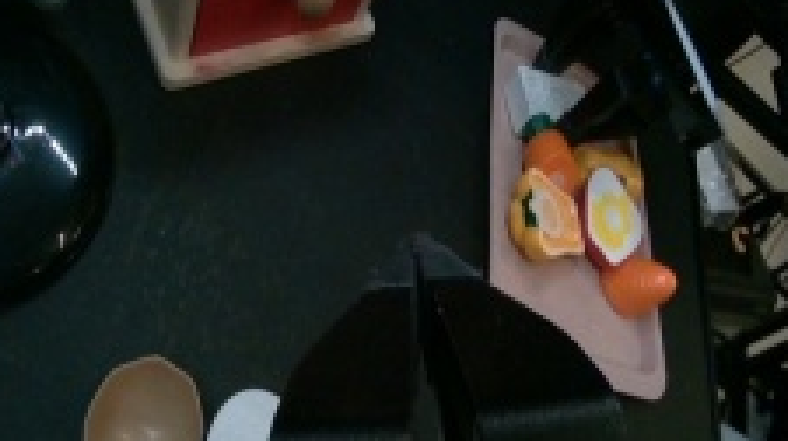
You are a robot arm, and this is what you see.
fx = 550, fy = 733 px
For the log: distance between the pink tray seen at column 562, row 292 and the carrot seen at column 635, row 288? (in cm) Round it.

Straight line: 5 cm.

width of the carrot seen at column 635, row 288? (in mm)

I'd say 43 mm.

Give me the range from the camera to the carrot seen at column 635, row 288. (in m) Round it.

The carrot seen at column 635, row 288 sits about 0.38 m away.

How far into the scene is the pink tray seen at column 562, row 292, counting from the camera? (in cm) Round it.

About 37 cm.

